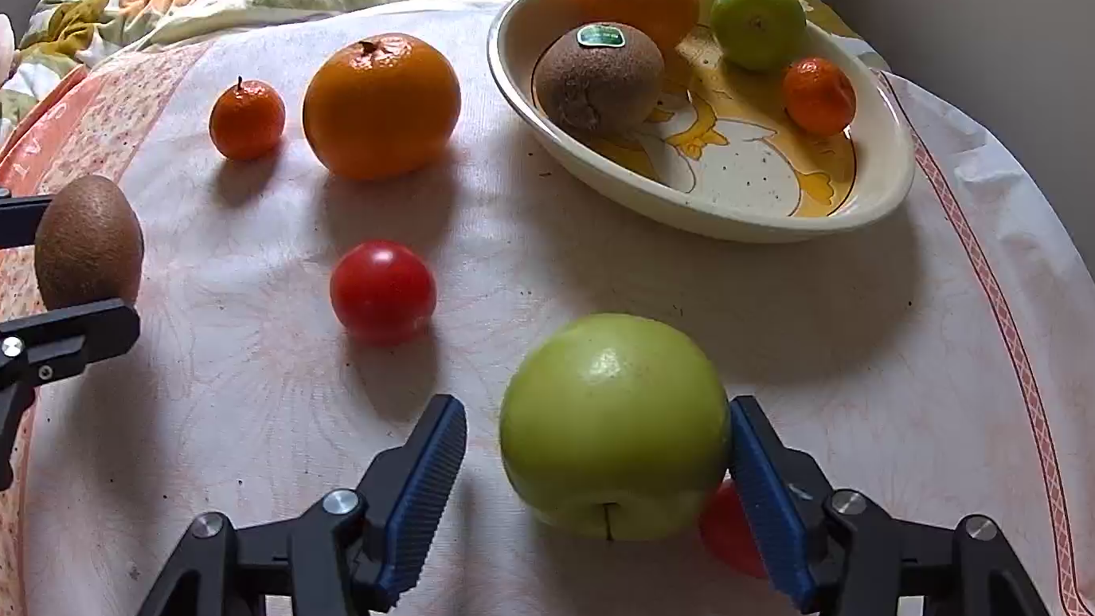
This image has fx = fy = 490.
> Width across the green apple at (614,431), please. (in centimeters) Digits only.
4.8
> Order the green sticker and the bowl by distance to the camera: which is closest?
green sticker
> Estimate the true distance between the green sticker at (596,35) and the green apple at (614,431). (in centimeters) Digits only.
14.6
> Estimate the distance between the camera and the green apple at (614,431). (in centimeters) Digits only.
8.8
